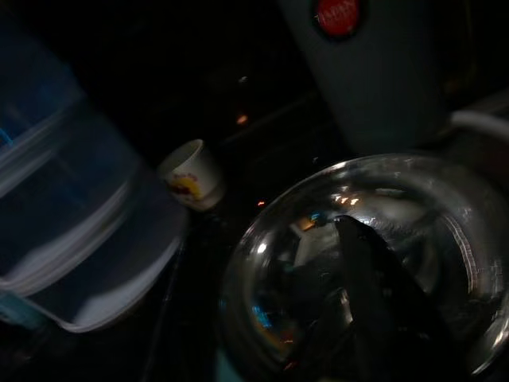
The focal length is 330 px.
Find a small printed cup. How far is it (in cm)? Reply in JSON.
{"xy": [189, 170], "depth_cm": 44.2}
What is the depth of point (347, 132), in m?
0.354
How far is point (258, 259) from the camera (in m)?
0.251
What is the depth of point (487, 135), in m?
0.333
